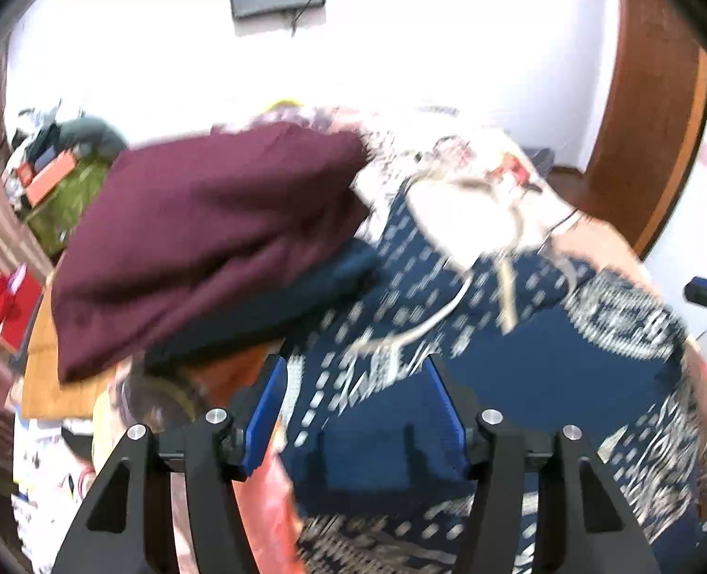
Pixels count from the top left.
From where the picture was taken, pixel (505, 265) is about 26.6 cm away.
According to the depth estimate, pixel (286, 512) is 18.6 cm from the camera.
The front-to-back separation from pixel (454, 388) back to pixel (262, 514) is 9.2 cm.
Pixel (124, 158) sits 21.9 cm from the camera.
